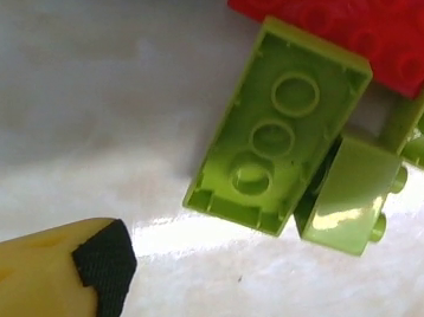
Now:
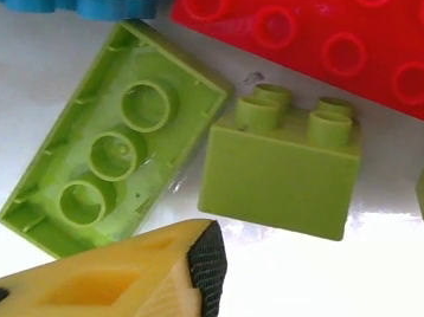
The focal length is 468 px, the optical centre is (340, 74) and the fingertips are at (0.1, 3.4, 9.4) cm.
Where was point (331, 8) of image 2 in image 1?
[359, 10]
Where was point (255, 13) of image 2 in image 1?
[303, 7]
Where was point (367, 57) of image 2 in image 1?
[382, 48]
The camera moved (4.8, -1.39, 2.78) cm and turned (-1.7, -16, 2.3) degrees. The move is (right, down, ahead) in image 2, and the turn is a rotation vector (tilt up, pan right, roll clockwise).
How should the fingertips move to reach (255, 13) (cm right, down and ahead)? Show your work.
Same point in image 1: (303, 7)
Lens distortion: small
Without the rotation = (303, 7) rotated by (1.7, 16, -2.3) degrees = (432, -10)
Shift in x = 432 - 255 = 177 px
Pixels from centre = 432 - 340 = 92 px
Depth = (focal length · move right - pixels from centre · move ahead) / shift = (468 · 4.8 - 92 · 2.78) / 177 = (2246.4 - 255.76) / 177 = 1990.64 / 177 = 11.2 cm
Right of the camera = (x - centre x) · depth / focal length = (255 - 340) · 11.2 / 468 = -2.0 cm
Down from the camera = (y - centre y) · depth / focal length = (13 - 74) · 11.2 / 468 = -1.5 cm
Offset = (right, down, depth) - fingertips = (-2.0, -1.5, 11.2) - (0.1, 3.4, 9.4) = (-2.1, -4.9, 1.8) cm
Is that point where the fingertips would close? no
